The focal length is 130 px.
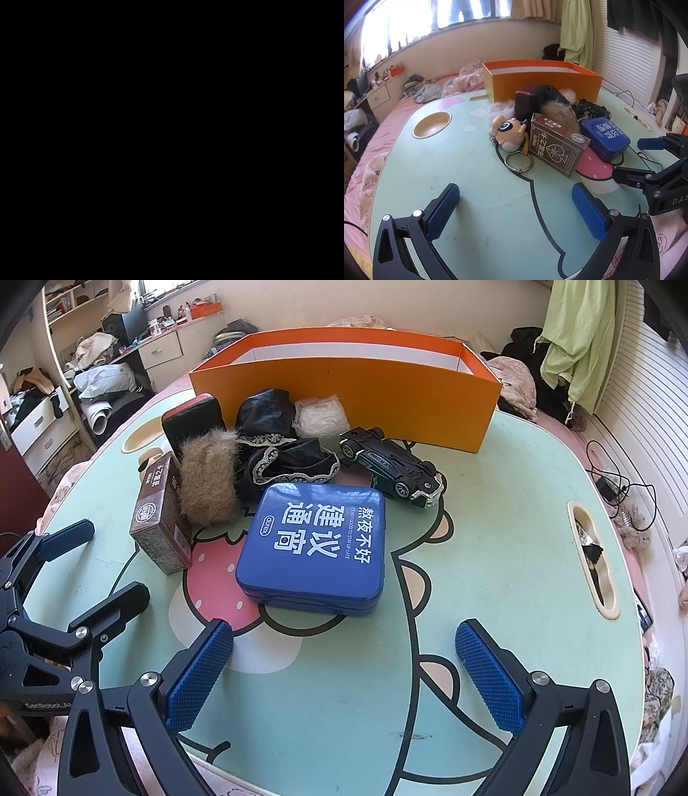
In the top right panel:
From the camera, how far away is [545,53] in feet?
3.684

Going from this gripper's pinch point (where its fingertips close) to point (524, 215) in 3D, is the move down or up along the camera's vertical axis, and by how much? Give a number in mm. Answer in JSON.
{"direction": "down", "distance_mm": 22}

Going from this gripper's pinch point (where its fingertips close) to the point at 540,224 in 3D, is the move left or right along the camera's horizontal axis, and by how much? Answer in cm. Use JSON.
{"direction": "right", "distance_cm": 2.0}

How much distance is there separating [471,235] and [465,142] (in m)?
0.111

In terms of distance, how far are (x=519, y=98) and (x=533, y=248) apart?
139mm

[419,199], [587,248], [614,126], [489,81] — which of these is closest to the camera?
[587,248]

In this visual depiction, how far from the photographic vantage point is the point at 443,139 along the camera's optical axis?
167 millimetres

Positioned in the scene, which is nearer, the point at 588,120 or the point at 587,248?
the point at 587,248

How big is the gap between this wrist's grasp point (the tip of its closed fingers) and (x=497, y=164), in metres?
0.026

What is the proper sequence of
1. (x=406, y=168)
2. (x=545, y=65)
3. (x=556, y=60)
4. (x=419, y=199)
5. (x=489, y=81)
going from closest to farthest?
(x=419, y=199) → (x=406, y=168) → (x=489, y=81) → (x=545, y=65) → (x=556, y=60)

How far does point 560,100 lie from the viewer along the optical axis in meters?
0.159

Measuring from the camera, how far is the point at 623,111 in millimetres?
244

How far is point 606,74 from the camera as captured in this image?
72.5 centimetres

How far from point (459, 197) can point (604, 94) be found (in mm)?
428

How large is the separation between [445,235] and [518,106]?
145 mm

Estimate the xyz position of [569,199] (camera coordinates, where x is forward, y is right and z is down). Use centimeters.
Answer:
(10.6, 4.8, 4.8)

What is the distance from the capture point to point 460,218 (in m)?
0.093

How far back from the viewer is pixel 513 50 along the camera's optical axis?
1.144m

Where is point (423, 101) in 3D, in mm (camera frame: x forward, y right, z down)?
(780, -701, -339)

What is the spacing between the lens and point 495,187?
11.7cm

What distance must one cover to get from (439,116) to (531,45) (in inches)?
54.79

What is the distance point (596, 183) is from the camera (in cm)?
11.5

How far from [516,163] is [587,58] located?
108.4cm

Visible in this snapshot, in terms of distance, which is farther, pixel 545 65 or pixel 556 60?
pixel 556 60

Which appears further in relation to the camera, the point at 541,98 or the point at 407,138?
the point at 407,138

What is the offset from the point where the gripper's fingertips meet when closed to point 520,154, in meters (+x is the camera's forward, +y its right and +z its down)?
(0.015, 0.005, -0.025)

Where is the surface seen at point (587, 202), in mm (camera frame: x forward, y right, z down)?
(77, 50, 39)
